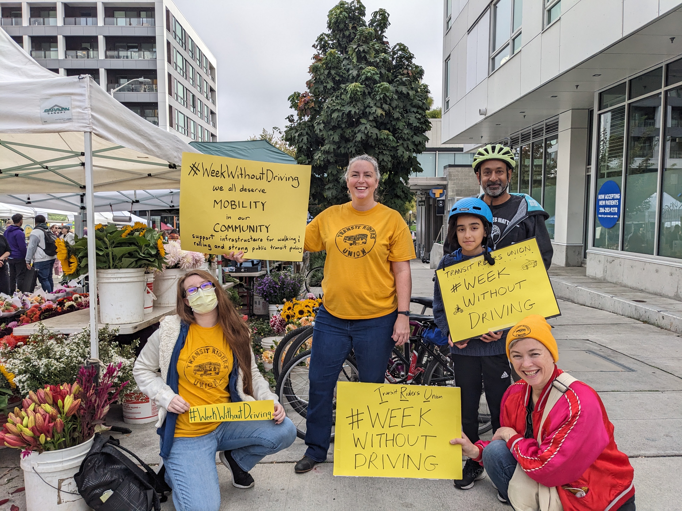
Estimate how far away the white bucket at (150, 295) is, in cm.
390.4
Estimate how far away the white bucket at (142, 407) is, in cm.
364.8
